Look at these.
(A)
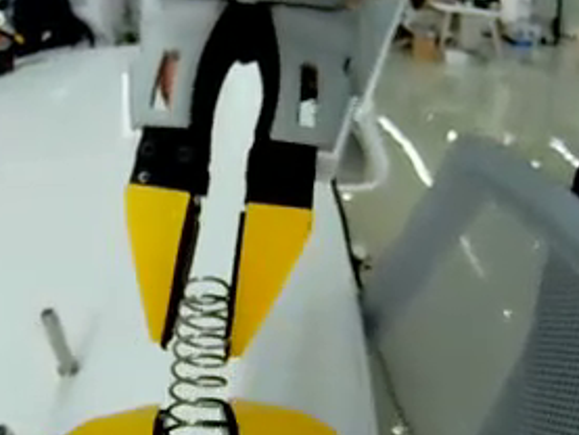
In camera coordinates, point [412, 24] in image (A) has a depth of 15.1 ft.
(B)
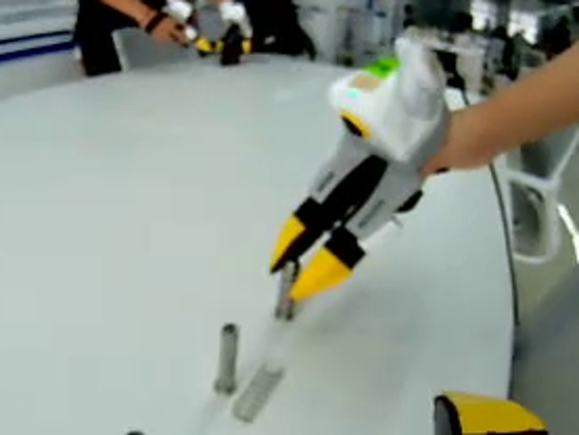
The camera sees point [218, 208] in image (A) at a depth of 1.6 ft.
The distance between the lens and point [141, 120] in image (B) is 2.8 ft.
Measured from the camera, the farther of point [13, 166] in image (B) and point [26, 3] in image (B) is point [26, 3] in image (B).
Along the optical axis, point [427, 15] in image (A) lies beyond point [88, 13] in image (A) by 8.5 ft.
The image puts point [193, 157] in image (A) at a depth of 0.4 ft.
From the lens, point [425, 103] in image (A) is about 10.1 ft away.
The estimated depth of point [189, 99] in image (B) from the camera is 3.4 ft.
